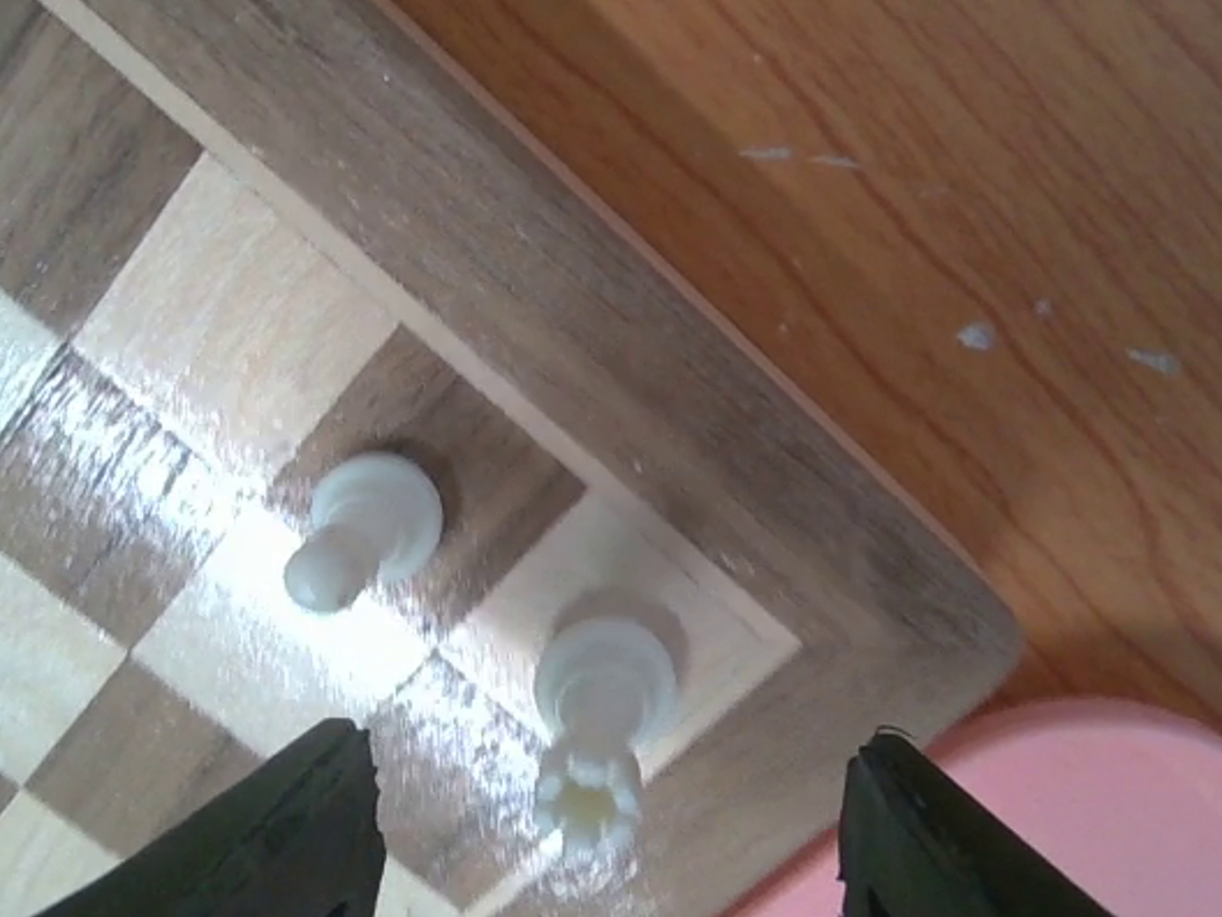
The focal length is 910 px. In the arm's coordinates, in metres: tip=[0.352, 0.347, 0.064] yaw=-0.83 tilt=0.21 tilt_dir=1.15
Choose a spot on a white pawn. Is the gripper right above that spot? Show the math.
White pawn: pixel (378, 505)
Where the gripper would land: (617, 778)
Gap right in the image ≈ -0.029 m
Gap up in the image ≈ 0.024 m
Image right, in the arm's axes = (cos(yaw), sin(yaw)) = (cos(-0.83), sin(-0.83)) = (0.675, -0.738)
Image up, in the arm's axes = (-sin(yaw), cos(yaw)) = (0.738, 0.675)
Move = gap right × image right + gap up × image up = -0.029 × (0.675, -0.738) + 0.024 × (0.738, 0.675) = (-0.002, 0.038) m
Target = tip + move = (0.352, 0.347) + (-0.002, 0.038) = (0.350, 0.385) m
Length of the move = √((-0.002)² + 0.038²) = 0.038 m
Lined up (within 0.02 m)? 0.038 ≥ 0.02, so no
